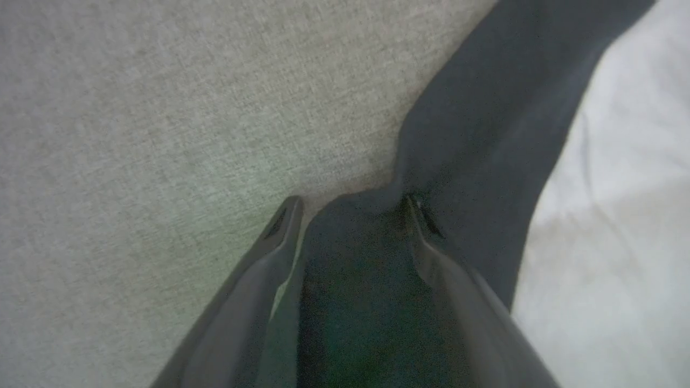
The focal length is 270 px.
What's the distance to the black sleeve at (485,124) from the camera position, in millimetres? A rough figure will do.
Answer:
around 103 mm
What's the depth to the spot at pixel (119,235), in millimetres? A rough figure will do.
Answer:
around 113 mm
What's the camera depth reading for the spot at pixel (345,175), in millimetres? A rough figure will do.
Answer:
around 107 mm
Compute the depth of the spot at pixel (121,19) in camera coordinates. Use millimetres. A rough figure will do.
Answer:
around 94 mm
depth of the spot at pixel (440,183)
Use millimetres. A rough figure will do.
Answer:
around 109 mm
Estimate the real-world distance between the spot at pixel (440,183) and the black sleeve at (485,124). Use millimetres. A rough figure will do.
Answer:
around 29 mm
